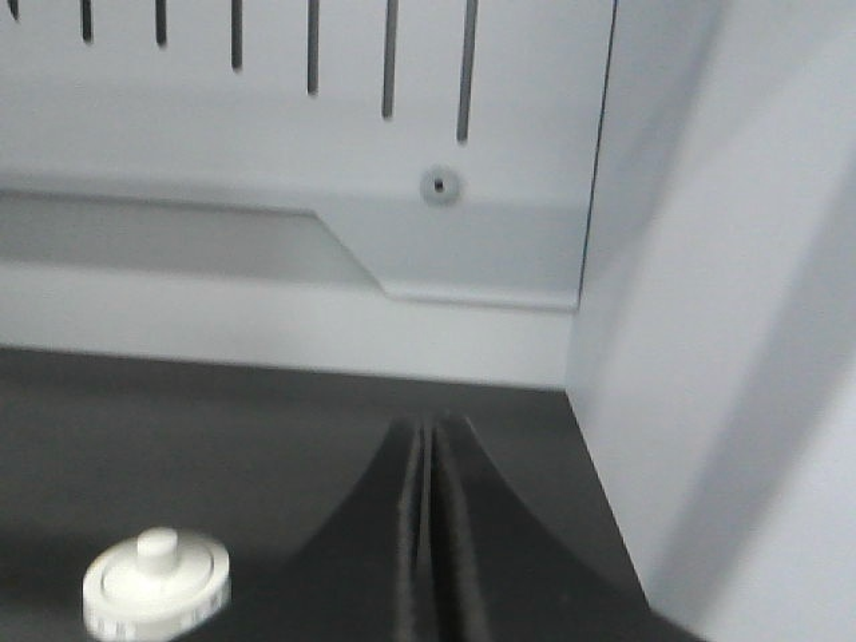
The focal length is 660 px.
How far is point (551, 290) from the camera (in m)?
0.885
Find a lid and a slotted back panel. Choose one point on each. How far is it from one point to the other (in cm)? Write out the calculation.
Lid: at (155, 583), depth ≈ 38.8 cm
Slotted back panel: at (269, 134), depth ≈ 85.8 cm
Gap across the image ≈ 38.3 cm
Depth gap = 85.8 - 38.8 = 47.0 cm
Total distance = √(gap across the image² + depth gap²) = √(38.3² + 47.0²) = 60.6 cm
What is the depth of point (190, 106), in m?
0.857
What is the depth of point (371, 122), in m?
0.842
